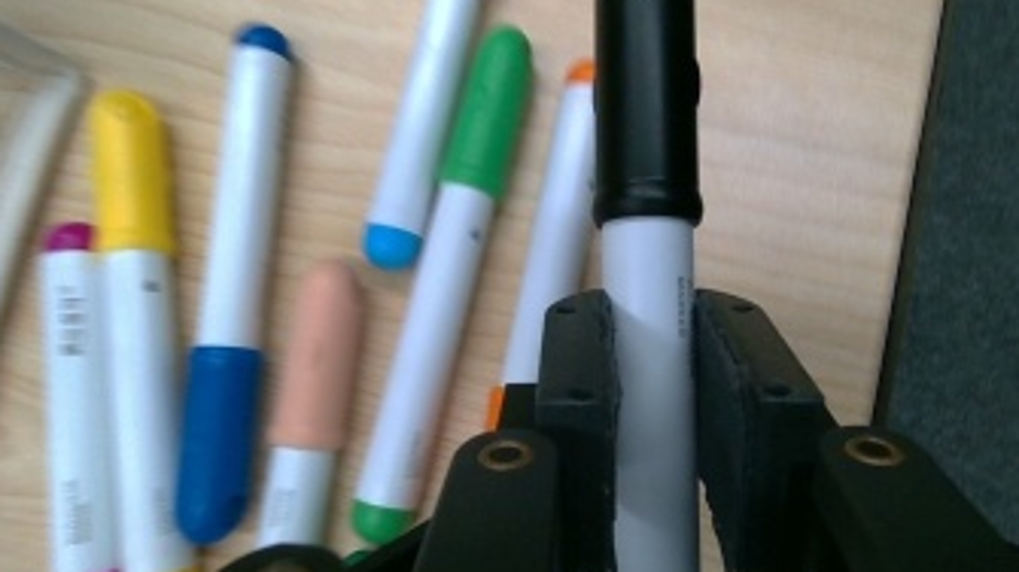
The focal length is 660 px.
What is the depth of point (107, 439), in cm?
16.2
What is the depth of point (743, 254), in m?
0.18
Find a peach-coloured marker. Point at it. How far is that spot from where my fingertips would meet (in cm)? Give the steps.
Where the fingertips would meet: pixel (644, 336), depth: about 11.2 cm
Peach-coloured marker: pixel (317, 378), depth: about 16.0 cm
Forward = object depth - fingertip depth = 16.0 - 11.2 = 4.8 cm
Right of the fingertips: about -7.5 cm
Down from the fingertips: about 1.3 cm
Straight-line distance = sqrt(forward^2 + right^2 + down^2) = sqrt(4.8^2 + (-7.5)^2 + 1.3^2) = 9.0 cm
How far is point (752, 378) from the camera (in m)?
0.08
